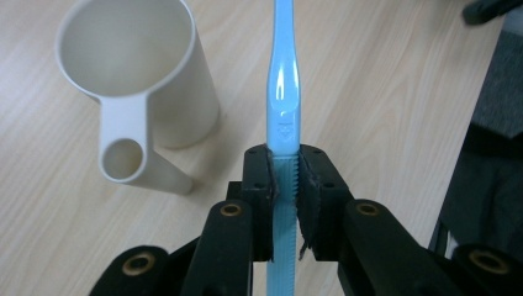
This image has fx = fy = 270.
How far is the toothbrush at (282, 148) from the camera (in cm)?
9.9
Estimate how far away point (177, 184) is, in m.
0.179
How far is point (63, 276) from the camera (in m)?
0.201
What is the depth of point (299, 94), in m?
0.097
